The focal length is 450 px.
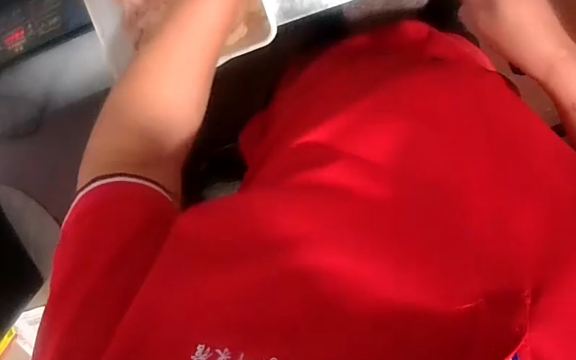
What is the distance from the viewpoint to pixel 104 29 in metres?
0.510

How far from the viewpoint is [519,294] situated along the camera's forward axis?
0.627 feet

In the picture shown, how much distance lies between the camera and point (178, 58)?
369 mm

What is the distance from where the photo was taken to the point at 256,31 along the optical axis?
550 millimetres

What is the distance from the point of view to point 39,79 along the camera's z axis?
24.90 inches

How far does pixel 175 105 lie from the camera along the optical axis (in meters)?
0.374
